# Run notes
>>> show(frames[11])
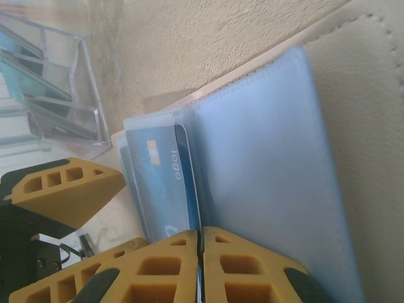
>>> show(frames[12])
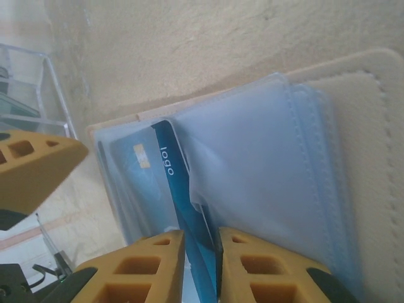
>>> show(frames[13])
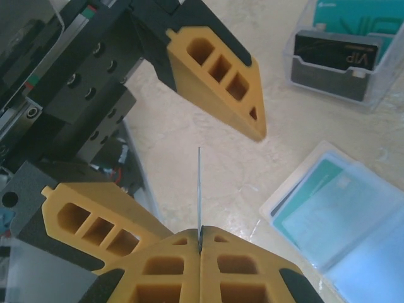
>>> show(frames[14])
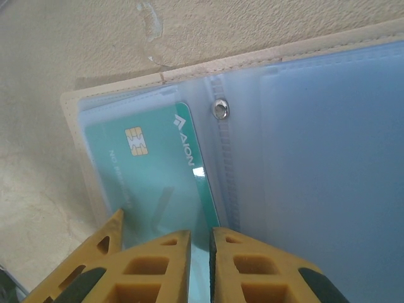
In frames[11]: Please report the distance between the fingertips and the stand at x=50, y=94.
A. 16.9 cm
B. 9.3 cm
A.
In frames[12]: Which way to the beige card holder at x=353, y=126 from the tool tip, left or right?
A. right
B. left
A.
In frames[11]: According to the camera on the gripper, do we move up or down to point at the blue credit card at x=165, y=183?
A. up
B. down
A.
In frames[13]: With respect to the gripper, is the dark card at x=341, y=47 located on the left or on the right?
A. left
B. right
B.
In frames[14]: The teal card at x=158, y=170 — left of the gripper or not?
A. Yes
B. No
A.
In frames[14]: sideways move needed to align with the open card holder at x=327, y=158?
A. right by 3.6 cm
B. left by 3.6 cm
A.
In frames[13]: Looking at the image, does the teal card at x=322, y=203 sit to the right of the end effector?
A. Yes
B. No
A.
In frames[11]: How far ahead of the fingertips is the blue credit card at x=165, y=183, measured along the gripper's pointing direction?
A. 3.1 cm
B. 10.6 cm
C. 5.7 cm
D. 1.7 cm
D.
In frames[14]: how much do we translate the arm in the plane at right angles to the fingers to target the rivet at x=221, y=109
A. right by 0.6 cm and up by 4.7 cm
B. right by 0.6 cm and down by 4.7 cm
A.
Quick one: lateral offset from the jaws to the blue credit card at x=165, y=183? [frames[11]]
left by 1.5 cm
